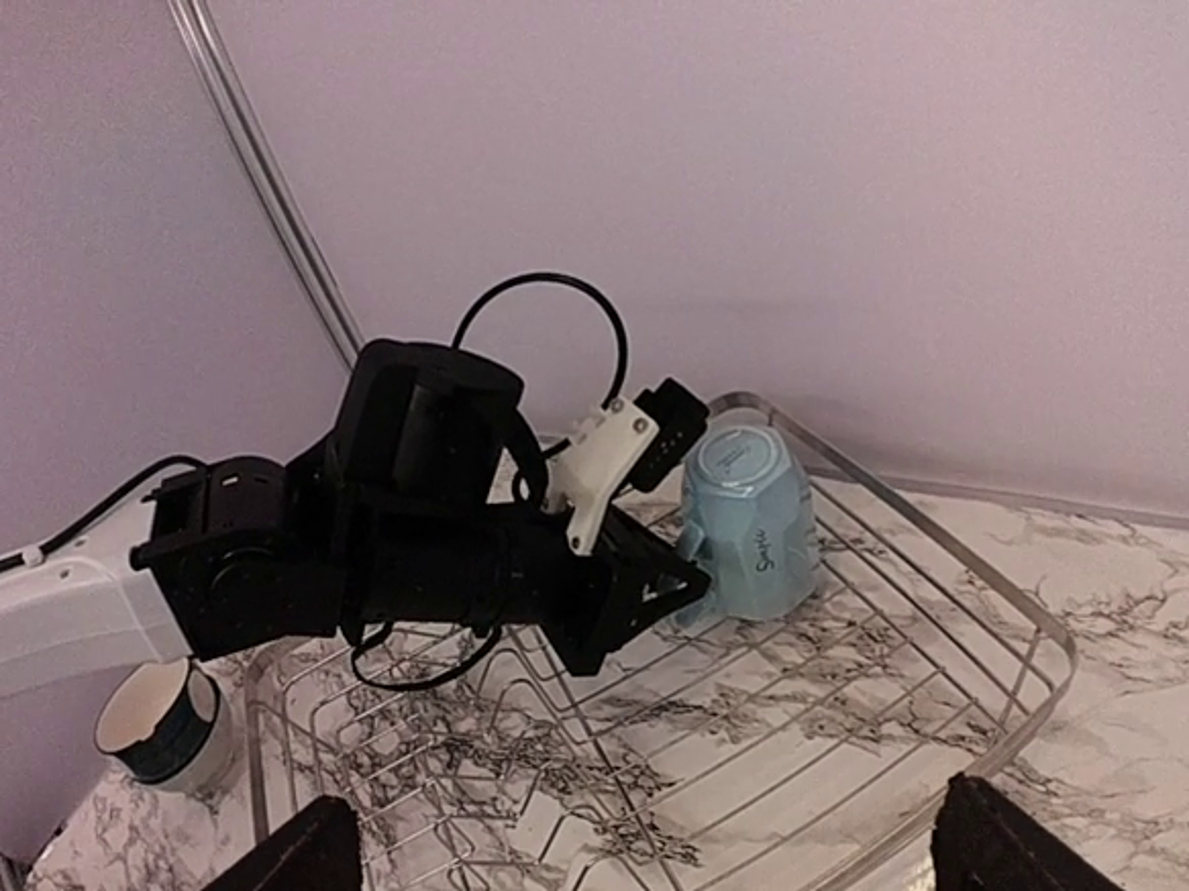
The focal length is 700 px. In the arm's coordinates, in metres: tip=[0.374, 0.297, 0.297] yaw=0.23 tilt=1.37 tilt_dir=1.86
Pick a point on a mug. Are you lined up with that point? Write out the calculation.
Mug: at (745, 504)
Where the gripper would land if lowered straight down: below the image
Offset right in the image: about 0.017 m
Offset up in the image: about 0.263 m
Image right, in the arm's axes = (cos(yaw), sin(yaw)) = (cos(0.23), sin(0.23)) = (0.974, 0.228)
Image up, in the arm's axes = (-sin(yaw), cos(yaw)) = (-0.228, 0.974)
Move = offset right * image right + offset up * image up = 0.017 * (0.974, 0.228) + 0.263 * (-0.228, 0.974) = (-0.043, 0.260) m
Goal = tip + move = (0.374, 0.297) + (-0.043, 0.260) = (0.331, 0.557) m
Length of the move = sqrt((-0.043)^2 + 0.260^2) = 0.264 m
Lined up (within 0.02 m)? 0.264 >= 0.02, so no
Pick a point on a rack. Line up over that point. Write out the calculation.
Rack: at (633, 820)
Where the gripper would land if lowered straight down: below the image
Offset right in the image: about -0.083 m
Offset up in the image: about 0.138 m
Image right, in the arm's axes = (cos(yaw), sin(yaw)) = (cos(0.23), sin(0.23)) = (0.974, 0.228)
Image up, in the arm's axes = (-sin(yaw), cos(yaw)) = (-0.228, 0.974)
Move = offset right * image right + offset up * image up = -0.083 * (0.974, 0.228) + 0.138 * (-0.228, 0.974) = (-0.112, 0.115) m
Goal = tip + move = (0.374, 0.297) + (-0.112, 0.115) = (0.262, 0.412) m
Length of the move = sqrt((-0.112)^2 + 0.115^2) = 0.161 m
Lined up already (within 0.02 m)? 0.161 >= 0.02, so no
